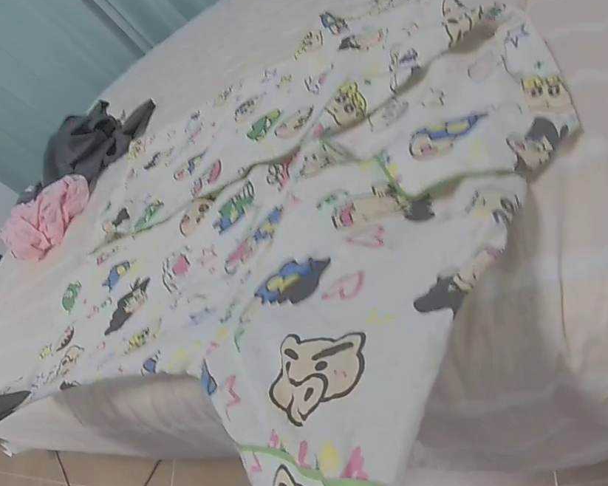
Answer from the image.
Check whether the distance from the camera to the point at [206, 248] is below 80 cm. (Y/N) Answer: Y.
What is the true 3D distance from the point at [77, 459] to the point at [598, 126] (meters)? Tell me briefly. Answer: Taking depth into account, the point at [77, 459] and the point at [598, 126] are 1.466 m apart.
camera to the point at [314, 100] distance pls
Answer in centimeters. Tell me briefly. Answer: The distance between the lens and the point at [314, 100] is 41.3 cm.
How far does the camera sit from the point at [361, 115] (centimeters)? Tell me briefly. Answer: From the viewpoint of this photo, the point at [361, 115] is 34.5 cm away.
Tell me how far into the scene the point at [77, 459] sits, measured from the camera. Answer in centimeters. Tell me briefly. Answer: In camera coordinates, the point at [77, 459] has a depth of 102.7 cm.
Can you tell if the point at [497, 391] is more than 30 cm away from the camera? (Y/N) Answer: N.
